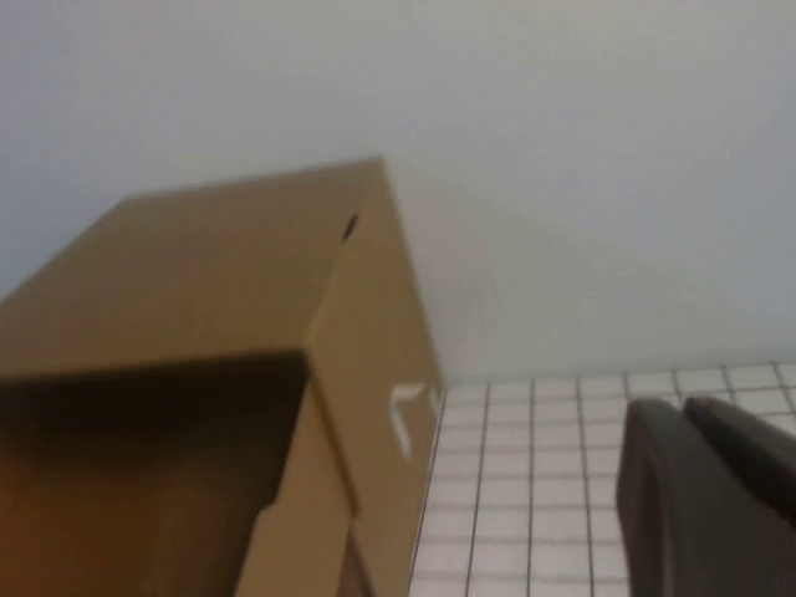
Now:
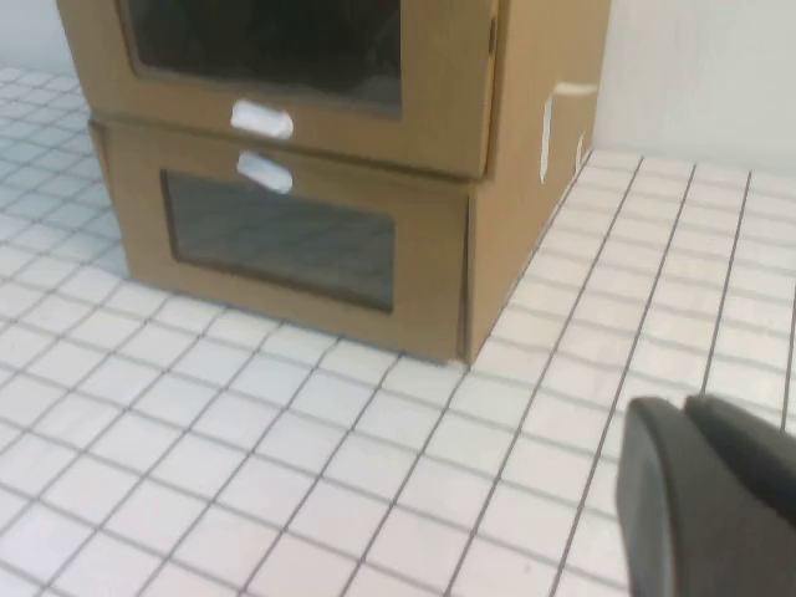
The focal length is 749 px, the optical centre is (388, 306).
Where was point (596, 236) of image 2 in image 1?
[471, 481]
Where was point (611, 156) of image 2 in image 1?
[462, 391]
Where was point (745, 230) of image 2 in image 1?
[587, 440]
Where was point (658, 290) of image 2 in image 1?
[534, 524]
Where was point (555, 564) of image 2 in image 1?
out of view
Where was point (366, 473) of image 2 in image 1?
out of view
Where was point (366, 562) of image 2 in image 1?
out of view
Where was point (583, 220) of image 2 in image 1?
[457, 465]
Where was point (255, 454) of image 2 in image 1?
out of view
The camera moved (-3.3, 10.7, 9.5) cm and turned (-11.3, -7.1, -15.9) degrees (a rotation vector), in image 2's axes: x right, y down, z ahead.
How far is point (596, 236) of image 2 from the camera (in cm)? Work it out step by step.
Same point in image 1: (471, 481)
Lens distortion: small
With the camera's turn undone = (471, 481) rotated by (11.3, 7.1, 15.9) degrees = (531, 362)
Parallax in y = 362 - 236 = 126 px
Pixels from centre = 362 - 306 = 56 px
Depth = (focal length * move down - pixels from centre * move ahead) / parallax = (749 * 10.7 - 56 * 9.5) / 126 = (8014.3 - 532) / 126 = 7482.3 / 126 = 59.4 cm
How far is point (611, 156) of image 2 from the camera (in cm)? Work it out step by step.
Same point in image 1: (462, 391)
Lens distortion: small
With the camera's turn undone = (462, 391) rotated by (11.3, 7.1, 15.9) degrees = (550, 275)
Parallax in y = 275 - 156 = 119 px
Pixels from centre = 275 - 306 = -31 px
Depth = (focal length * move down - pixels from centre * move ahead) / parallax = (749 * 10.7 - (-31) * 9.5) / 119 = (8014.3 - (-294.5)) / 119 = 8308.8 / 119 = 69.8 cm
